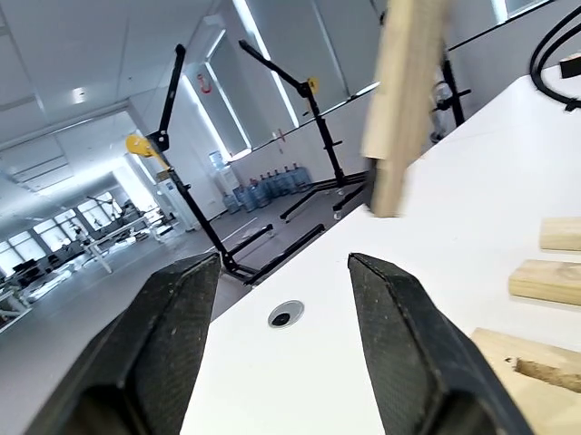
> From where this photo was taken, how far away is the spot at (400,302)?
7 cm
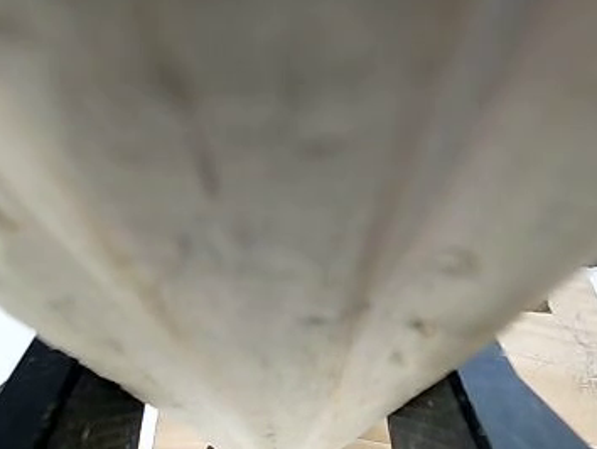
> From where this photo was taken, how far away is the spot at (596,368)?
21 cm
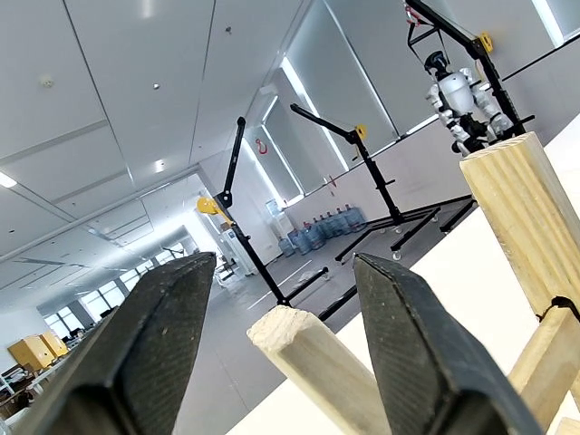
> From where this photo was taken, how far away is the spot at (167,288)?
7 cm
